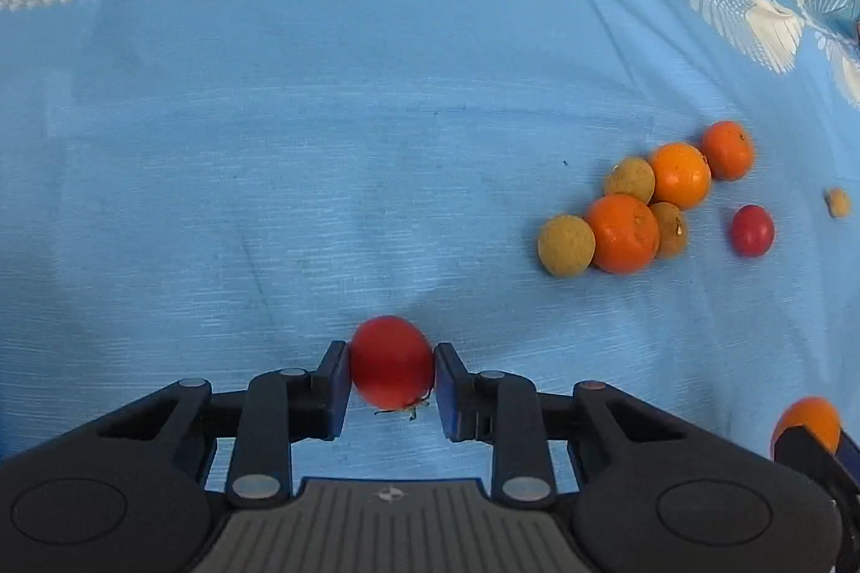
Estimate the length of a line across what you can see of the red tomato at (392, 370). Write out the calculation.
Actual size ≈ 3.1 cm
Opposite edges: (389, 315), (395, 411)
Size in pixels = sqrt((395 - 389)^2 + (411 - 315)^2) = 96 px
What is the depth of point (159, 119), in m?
0.18
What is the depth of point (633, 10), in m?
0.27
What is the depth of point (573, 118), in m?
0.22
